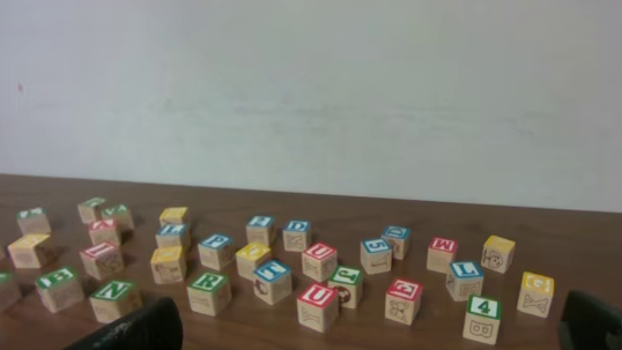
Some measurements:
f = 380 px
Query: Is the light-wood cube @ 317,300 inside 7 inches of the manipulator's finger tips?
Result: no
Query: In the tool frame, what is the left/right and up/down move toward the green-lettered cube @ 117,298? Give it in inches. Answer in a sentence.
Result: The in-plane displacement from the gripper axis to the green-lettered cube @ 117,298 amounts to 9.3 inches to the left and 6.6 inches down.
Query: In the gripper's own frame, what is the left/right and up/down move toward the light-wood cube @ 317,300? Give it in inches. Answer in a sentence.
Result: Aligning the claw with the light-wood cube @ 317,300 in the gripper frame takes 1.8 inches to the left and 6.7 inches down.
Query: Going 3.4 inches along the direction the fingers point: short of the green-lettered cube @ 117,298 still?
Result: yes
